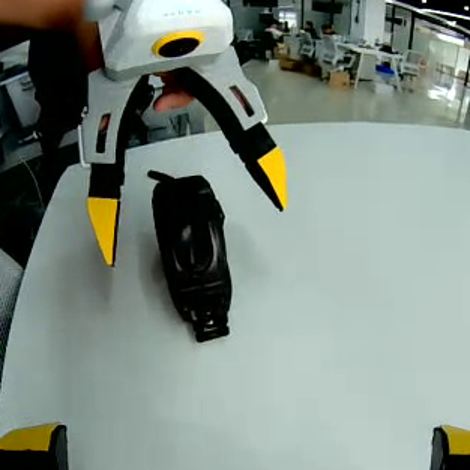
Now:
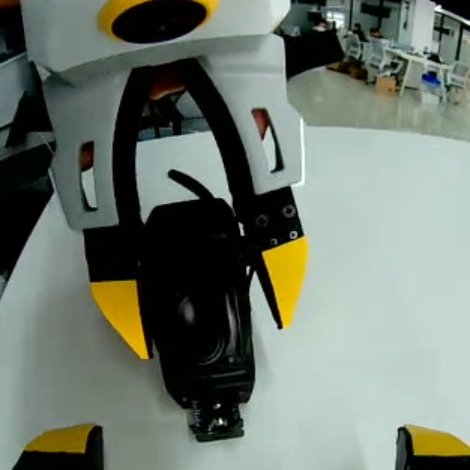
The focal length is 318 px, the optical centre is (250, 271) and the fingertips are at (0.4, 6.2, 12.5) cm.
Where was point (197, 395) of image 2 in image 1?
[194, 305]
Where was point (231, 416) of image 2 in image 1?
[219, 317]
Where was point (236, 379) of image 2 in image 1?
[219, 287]
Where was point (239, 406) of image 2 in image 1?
[224, 313]
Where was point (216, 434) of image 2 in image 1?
[210, 332]
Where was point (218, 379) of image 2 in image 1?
[208, 287]
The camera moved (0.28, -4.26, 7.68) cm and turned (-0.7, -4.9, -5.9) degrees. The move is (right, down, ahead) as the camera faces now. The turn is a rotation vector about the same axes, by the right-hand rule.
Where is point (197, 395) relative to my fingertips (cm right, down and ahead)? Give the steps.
Same point in image 1: (194, 305)
Lens distortion: too large to triangulate
Depth by eye ~ 14.2 cm
Right of the camera ~ -2.5 cm
Down from the camera ~ 5.9 cm
From the fingertips = (right, down, depth) - fingertips = (-2.5, 5.9, 14.2) - (0.4, 6.2, 12.5) = (-2.9, -0.3, 1.7) cm
Between the fingers? no
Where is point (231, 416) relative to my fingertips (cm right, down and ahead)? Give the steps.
Same point in image 1: (219, 317)
Lens distortion: too large to triangulate
Depth by eye ~ 14.1 cm
Right of the camera ~ -0.9 cm
Down from the camera ~ 6.9 cm
From the fingertips = (right, down, depth) - fingertips = (-0.9, 6.9, 14.1) - (0.4, 6.2, 12.5) = (-1.3, 0.7, 1.6) cm
Between the fingers? no
